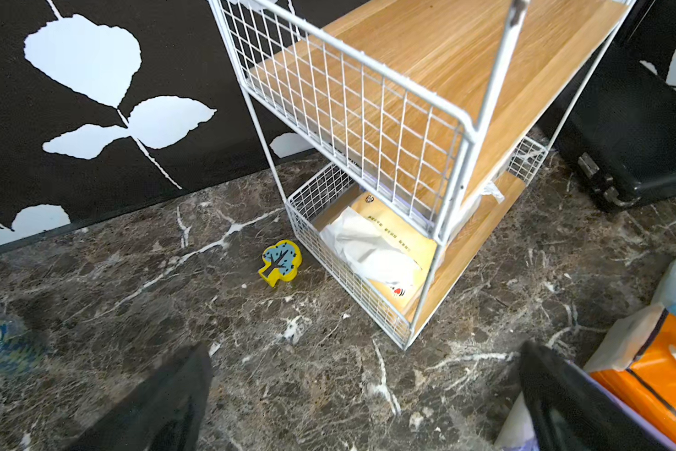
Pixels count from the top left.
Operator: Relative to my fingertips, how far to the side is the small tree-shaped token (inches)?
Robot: 4.5 inches to the left
